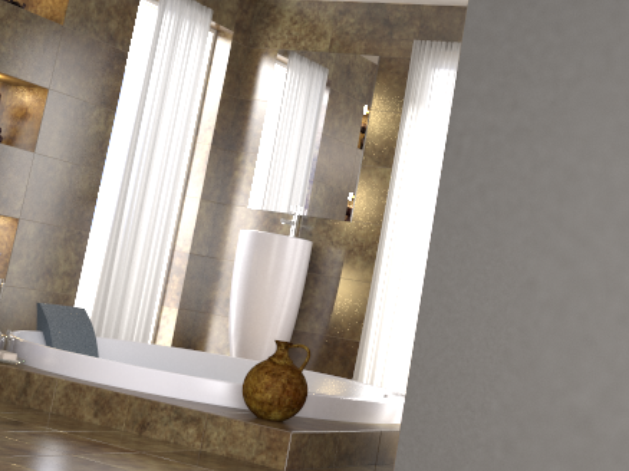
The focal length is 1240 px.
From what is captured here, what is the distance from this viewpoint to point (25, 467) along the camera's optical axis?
3.45m

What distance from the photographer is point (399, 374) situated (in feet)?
24.6

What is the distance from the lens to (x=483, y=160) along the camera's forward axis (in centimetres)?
333

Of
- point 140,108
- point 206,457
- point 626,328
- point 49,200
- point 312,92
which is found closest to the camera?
point 626,328

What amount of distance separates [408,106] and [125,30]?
1799 mm

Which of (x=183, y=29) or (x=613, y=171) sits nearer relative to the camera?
(x=613, y=171)

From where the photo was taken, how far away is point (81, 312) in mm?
6137

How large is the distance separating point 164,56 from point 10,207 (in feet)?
4.77

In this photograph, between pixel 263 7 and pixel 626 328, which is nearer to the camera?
pixel 626 328

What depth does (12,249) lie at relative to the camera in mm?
6791

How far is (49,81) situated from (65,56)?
0.58ft

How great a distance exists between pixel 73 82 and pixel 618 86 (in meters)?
4.41

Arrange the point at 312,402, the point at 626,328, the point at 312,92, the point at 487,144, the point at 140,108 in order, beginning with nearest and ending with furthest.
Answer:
the point at 626,328
the point at 487,144
the point at 312,402
the point at 140,108
the point at 312,92

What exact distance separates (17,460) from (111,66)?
4.04 metres

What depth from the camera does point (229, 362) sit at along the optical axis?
21.1 ft

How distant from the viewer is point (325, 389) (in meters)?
6.21

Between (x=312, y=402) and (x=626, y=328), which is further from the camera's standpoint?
(x=312, y=402)

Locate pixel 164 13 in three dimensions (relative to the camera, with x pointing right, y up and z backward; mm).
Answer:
(-918, 1356, -7539)

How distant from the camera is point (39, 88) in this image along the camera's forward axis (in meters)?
6.87

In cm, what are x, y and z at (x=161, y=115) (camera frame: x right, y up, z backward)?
(-93, 74, -765)

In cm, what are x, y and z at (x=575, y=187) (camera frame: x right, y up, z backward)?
(67, 12, -319)

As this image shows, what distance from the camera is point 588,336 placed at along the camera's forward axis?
313 centimetres

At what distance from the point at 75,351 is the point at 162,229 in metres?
1.95
